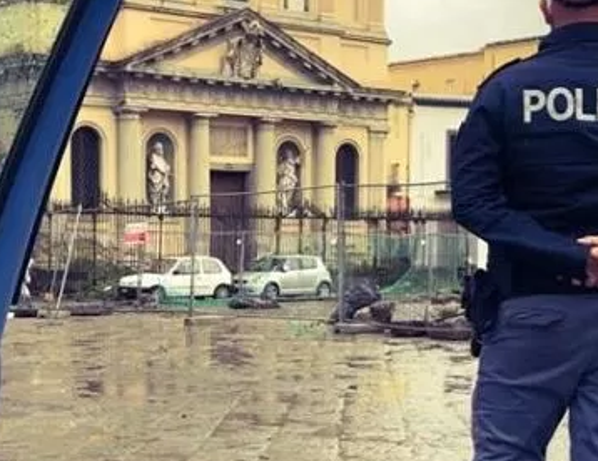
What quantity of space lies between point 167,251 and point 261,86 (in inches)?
562

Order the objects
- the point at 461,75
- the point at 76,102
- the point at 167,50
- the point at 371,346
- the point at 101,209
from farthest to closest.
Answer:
the point at 461,75, the point at 167,50, the point at 101,209, the point at 371,346, the point at 76,102

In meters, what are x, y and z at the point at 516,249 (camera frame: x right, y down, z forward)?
(0.56, 0.05, 3.26)

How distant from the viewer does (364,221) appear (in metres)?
28.7

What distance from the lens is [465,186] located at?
3367 millimetres

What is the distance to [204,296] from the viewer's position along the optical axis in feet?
76.1

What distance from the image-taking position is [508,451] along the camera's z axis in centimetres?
336

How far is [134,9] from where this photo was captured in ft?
121

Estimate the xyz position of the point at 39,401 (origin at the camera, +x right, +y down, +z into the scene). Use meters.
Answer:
(-1.93, 1.28, 9.21)

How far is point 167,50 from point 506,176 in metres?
34.3

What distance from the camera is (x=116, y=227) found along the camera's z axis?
2684cm

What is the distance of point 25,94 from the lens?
1.93m

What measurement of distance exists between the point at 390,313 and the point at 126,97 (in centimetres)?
2111

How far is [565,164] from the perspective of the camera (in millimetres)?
3303

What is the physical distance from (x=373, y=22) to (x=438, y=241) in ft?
80.1

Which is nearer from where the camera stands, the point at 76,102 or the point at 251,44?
the point at 76,102

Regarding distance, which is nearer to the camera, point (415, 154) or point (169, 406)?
point (169, 406)

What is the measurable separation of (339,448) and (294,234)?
22203 mm

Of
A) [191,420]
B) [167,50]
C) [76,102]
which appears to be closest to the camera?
[76,102]

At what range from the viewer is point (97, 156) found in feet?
119

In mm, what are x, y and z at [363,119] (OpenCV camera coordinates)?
(2224, -3863, 43497)

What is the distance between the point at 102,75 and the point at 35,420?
28.6 meters

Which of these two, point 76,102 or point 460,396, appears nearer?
point 76,102
